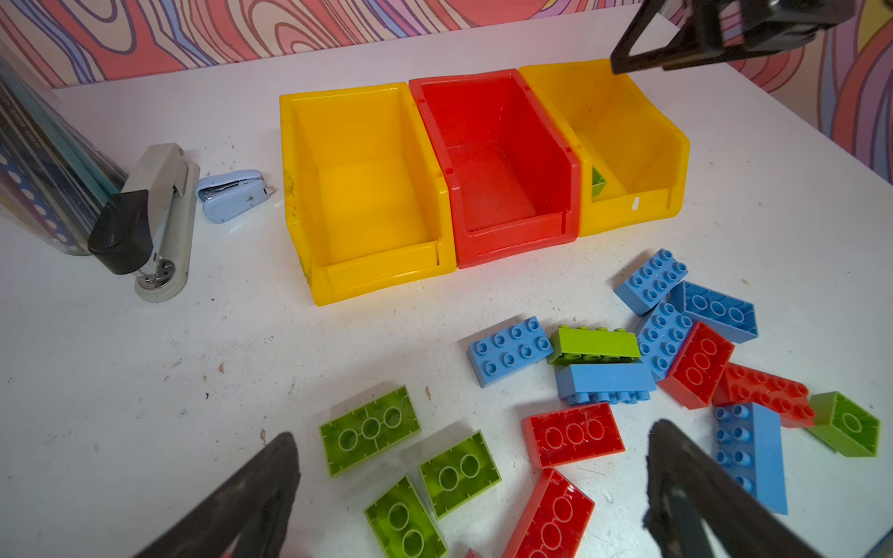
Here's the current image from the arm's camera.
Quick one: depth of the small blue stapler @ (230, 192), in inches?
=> Roughly 11.7 inches
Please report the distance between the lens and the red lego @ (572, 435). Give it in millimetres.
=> Roughly 231 millimetres
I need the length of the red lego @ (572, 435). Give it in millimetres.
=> Roughly 70 millimetres
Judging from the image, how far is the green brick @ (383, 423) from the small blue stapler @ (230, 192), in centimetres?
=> Roughly 24.7 centimetres
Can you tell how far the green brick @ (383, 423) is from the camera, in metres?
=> Roughly 0.225 metres
